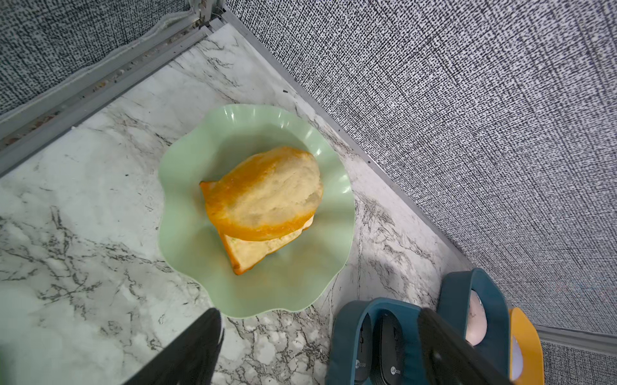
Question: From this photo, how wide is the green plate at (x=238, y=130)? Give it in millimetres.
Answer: about 217 mm

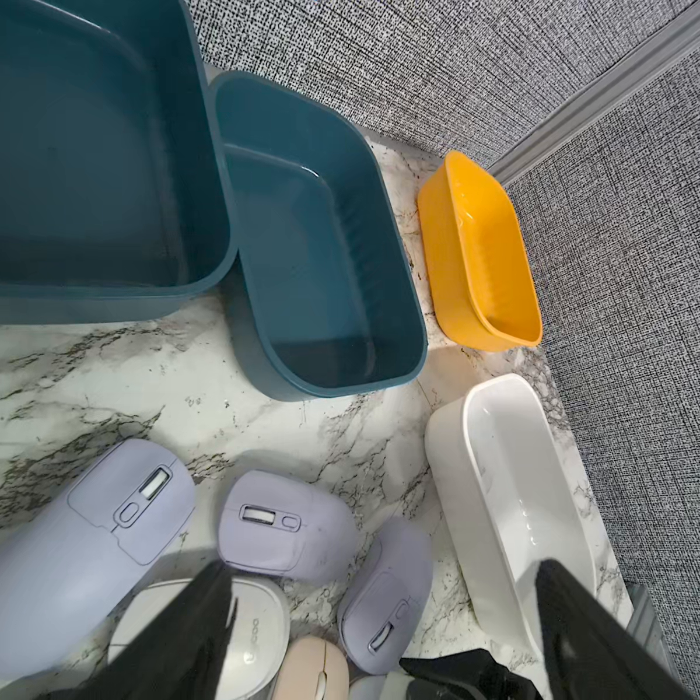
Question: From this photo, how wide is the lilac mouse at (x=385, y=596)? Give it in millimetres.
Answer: about 56 mm

